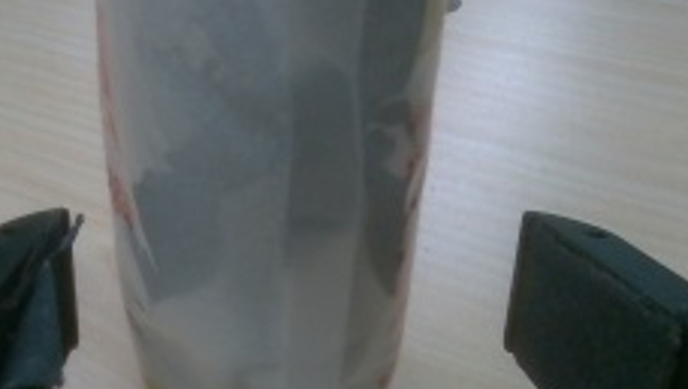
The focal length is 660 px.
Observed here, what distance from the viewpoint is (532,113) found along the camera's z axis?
302 mm

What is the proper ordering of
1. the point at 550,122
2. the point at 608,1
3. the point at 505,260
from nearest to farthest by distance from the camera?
the point at 505,260
the point at 550,122
the point at 608,1

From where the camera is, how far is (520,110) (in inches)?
11.90

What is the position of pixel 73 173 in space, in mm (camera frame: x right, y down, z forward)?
(-103, -8, 237)

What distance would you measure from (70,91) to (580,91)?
233mm

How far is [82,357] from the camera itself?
171mm

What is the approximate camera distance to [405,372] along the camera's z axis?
0.18m

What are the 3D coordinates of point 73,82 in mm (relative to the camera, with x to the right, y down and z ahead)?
(-127, -53, 293)

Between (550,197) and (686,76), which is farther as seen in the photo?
(686,76)

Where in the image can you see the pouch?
[273,188]

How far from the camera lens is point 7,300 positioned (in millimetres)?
69

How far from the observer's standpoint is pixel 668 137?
294mm

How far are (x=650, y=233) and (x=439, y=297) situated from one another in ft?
0.28

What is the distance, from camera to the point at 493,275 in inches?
8.45

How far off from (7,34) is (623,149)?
0.30m

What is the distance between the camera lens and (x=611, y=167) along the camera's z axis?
10.72 inches

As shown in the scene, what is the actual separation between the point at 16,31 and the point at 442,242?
25.7 centimetres

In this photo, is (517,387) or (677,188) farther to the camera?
(677,188)
